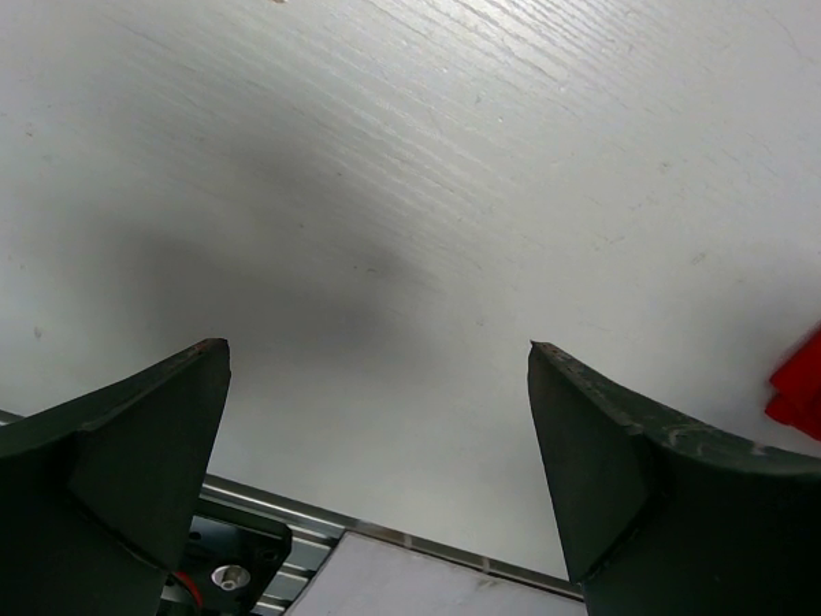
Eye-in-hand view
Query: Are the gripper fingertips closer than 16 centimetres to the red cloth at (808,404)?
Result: no
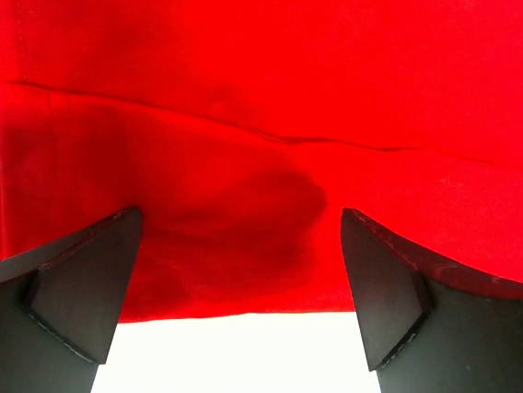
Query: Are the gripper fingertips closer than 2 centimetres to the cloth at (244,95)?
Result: no
